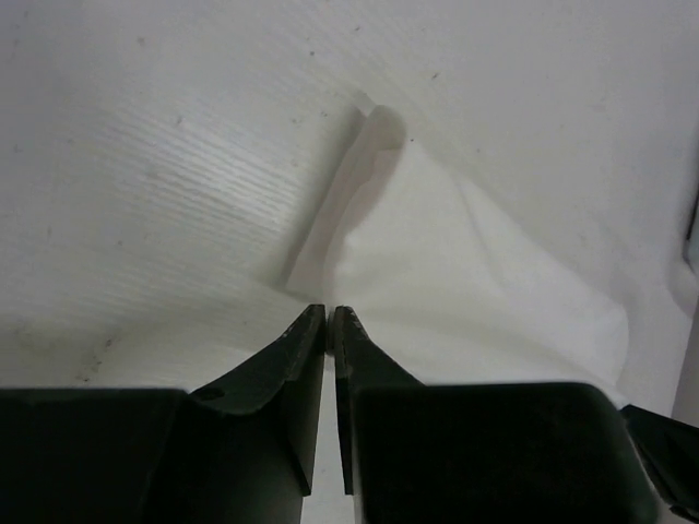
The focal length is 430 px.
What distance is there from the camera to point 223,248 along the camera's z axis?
16.3 cm

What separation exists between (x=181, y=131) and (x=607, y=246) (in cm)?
40.3

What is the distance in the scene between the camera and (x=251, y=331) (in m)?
0.175

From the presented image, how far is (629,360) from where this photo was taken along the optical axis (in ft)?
1.613

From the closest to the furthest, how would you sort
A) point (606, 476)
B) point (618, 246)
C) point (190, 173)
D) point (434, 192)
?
point (606, 476) → point (190, 173) → point (434, 192) → point (618, 246)

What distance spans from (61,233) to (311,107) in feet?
0.346

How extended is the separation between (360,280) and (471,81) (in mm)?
136

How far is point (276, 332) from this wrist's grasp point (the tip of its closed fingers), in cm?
4.2

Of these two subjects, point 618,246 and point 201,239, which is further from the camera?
point 618,246

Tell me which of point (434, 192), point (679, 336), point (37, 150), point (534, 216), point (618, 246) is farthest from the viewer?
point (679, 336)

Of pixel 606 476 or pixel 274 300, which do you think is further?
pixel 274 300

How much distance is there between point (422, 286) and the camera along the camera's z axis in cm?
23.2

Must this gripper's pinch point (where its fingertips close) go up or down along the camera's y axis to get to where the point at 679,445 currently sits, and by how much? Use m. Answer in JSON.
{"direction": "down", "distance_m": 0.129}

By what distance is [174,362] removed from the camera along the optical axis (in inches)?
6.17

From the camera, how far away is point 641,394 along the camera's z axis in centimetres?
54.5

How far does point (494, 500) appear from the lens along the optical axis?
0.094 feet

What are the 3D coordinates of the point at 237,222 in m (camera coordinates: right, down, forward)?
(-0.040, -0.018, 0.165)

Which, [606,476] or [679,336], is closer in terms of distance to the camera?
[606,476]

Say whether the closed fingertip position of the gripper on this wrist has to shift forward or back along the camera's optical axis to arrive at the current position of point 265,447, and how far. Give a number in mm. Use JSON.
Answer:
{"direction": "back", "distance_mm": 100}

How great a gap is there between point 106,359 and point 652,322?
0.614 metres

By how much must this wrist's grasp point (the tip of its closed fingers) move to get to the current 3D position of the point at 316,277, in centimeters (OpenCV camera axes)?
(-0.7, -1.2, 4.1)

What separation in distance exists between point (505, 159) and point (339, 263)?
0.492 feet

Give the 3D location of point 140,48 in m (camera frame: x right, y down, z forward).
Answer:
(-0.065, -0.071, 0.136)

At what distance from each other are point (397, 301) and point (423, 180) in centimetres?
6.5

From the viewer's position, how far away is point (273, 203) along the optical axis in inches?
6.85

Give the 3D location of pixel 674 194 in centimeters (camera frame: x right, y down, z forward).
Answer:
(41.1, -9.1, 52.0)

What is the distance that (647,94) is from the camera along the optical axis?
41.8 cm
